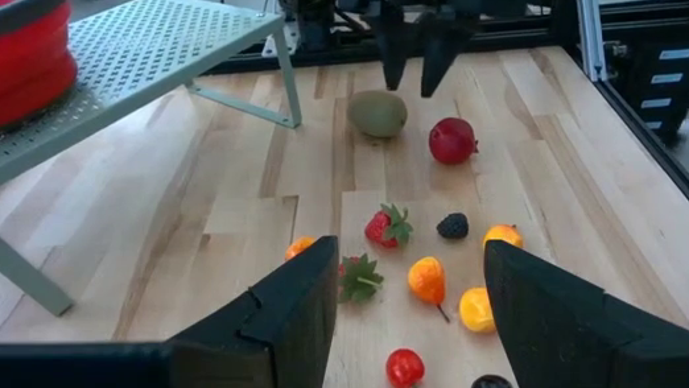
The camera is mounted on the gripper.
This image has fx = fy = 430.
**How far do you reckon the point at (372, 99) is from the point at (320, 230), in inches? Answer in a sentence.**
The distance of the point at (372, 99) from the point at (320, 230) is about 6.4 inches.

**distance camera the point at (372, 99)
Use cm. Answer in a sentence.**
From the viewpoint of this photo, the point at (372, 99) is 46.8 centimetres away.

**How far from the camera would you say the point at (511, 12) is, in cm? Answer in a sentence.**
The camera sees the point at (511, 12) at a depth of 33.7 centimetres.

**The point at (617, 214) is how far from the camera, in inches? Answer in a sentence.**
From where the picture was taken, the point at (617, 214) is about 14.3 inches away.

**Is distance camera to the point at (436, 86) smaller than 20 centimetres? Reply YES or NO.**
NO.

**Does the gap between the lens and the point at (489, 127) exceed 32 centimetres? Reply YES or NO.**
YES.

